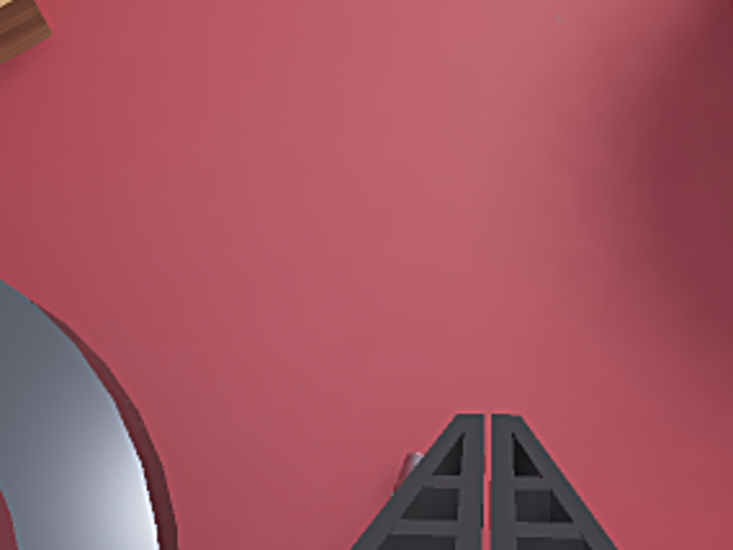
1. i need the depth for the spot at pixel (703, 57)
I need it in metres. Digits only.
0.192
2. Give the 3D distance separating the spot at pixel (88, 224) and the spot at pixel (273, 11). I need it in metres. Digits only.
0.051
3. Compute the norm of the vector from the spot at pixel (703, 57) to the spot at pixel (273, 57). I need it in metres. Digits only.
0.083
